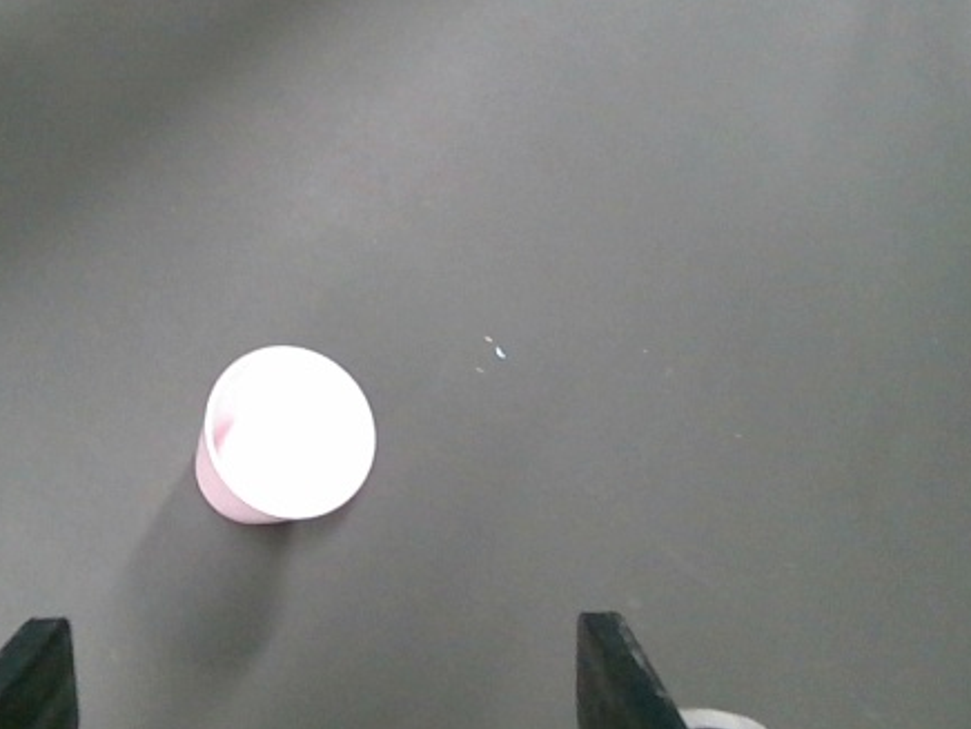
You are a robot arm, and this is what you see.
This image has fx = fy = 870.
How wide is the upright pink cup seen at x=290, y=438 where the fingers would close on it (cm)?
Maybe 7.9 cm.

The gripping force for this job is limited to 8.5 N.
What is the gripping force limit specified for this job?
The gripping force limit is 8.5 N.

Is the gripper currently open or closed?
It is open.

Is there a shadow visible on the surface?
Yes, there is.

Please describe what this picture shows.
The picture shows a pale pink cup with a bright white interior on a plain grey surface, with two dark gripper fingers at the bottom edge and part of a white, rounded object beside the right finger.

